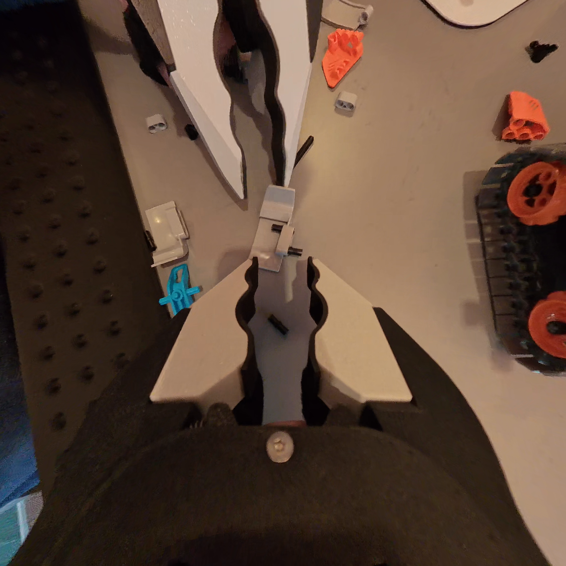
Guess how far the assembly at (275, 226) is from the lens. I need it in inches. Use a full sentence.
The z-distance from the camera to the assembly at (275, 226) is 7 in.
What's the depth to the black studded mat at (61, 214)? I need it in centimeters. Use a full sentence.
From the viewpoint of this photo, the black studded mat at (61, 214) is 17 cm away.
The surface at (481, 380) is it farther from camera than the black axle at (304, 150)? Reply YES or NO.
NO.
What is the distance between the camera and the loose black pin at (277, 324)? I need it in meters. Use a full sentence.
From the lens, the loose black pin at (277, 324) is about 0.16 m away.
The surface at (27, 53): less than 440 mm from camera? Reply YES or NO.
YES.
